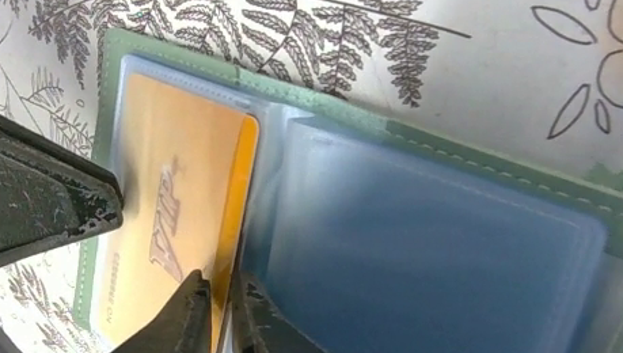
which nearer the spot at pixel (539, 217) or the spot at pixel (14, 71)	The spot at pixel (539, 217).
which nearer the spot at pixel (182, 131) or the spot at pixel (532, 319)	The spot at pixel (532, 319).
the spot at pixel (563, 212) camera range	4.1 inches.
the spot at pixel (14, 71) to the spot at pixel (182, 131) straight line	4.2 inches.
the spot at pixel (501, 249) range from camera	4.3 inches.
depth of the spot at pixel (426, 121)	4.7 inches.
